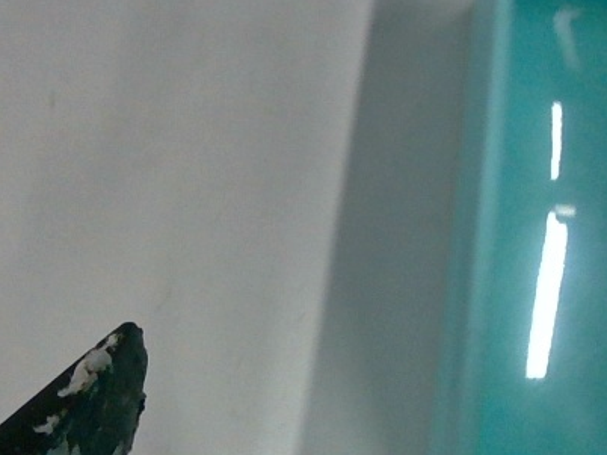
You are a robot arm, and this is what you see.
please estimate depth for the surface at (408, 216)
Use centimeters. 21.4 cm
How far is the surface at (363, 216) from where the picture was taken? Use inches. 8.5 in
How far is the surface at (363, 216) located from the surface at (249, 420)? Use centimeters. 7.7 cm
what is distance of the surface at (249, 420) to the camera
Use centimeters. 19.4 cm
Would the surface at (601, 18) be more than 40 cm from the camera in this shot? No
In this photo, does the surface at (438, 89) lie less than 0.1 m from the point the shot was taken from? No
